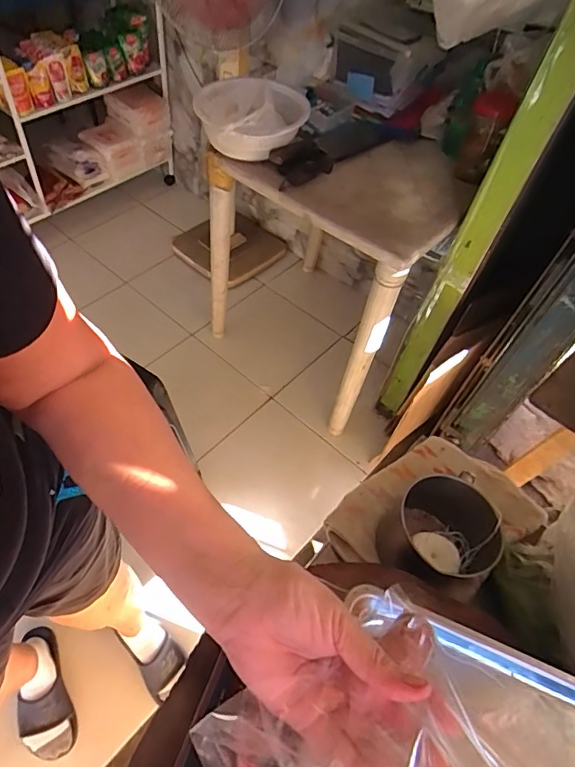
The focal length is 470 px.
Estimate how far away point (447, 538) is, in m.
0.554
